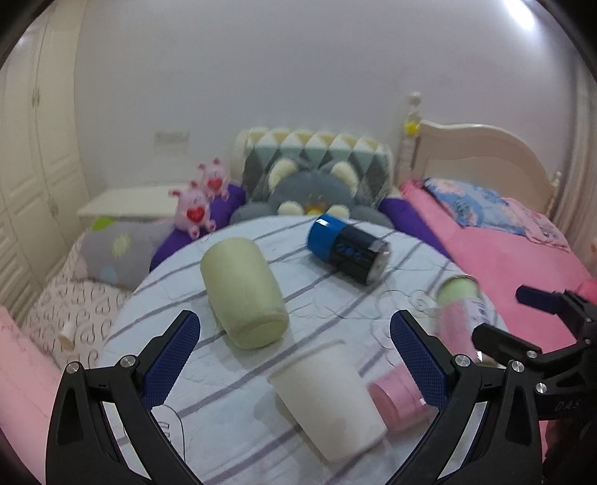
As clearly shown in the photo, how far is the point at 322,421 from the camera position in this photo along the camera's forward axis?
12.6 centimetres

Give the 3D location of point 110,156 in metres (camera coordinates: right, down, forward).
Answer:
(-1.264, -0.614, 1.127)

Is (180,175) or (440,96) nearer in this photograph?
(440,96)

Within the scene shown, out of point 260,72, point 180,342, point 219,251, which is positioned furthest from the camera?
point 260,72

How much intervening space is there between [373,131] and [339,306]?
106.8 centimetres

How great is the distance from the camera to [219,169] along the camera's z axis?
820 millimetres

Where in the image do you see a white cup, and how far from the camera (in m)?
(328, 399), 0.133 m

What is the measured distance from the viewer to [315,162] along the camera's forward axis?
955mm

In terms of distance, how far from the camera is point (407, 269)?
34.1 centimetres

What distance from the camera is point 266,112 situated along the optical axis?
101.7 cm

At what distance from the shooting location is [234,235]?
0.393 meters

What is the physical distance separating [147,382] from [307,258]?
0.306 meters

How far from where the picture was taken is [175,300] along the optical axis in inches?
10.37

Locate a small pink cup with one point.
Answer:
(399, 395)

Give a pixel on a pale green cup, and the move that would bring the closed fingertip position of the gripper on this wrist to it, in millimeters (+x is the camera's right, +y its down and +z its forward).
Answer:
(243, 291), offset (-47, 9, 81)

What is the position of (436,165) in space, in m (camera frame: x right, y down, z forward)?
(0.811, -0.450, 1.066)

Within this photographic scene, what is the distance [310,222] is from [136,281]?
76.8cm

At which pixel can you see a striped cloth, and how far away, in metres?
[231,377], 0.192 metres

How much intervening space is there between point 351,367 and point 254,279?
0.405 ft

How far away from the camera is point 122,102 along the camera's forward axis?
0.916m

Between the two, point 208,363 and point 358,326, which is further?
point 358,326
